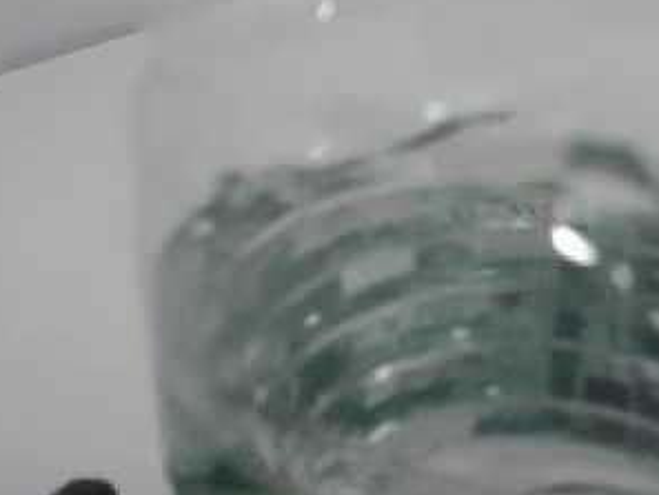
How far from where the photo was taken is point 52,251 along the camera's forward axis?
0.27 meters

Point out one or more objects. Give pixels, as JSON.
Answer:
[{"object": "bottle", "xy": [558, 294]}]

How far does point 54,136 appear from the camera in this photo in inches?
12.89

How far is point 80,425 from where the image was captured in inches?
8.29

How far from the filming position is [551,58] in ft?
1.30

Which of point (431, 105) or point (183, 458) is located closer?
point (183, 458)

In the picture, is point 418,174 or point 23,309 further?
point 418,174

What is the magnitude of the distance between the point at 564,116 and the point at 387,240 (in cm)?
10.3

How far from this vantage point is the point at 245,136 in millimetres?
329

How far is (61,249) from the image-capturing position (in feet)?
0.88

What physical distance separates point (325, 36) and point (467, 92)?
68 mm

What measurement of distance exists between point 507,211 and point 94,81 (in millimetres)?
151

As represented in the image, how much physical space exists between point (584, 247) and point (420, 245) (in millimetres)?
43

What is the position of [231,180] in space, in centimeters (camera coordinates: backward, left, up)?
(-30.3, 2.6, 1.8)

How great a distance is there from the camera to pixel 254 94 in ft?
1.18

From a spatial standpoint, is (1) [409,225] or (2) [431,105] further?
(2) [431,105]

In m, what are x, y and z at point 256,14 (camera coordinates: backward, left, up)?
(-0.429, 0.028, 0.091)

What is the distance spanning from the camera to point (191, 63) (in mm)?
382
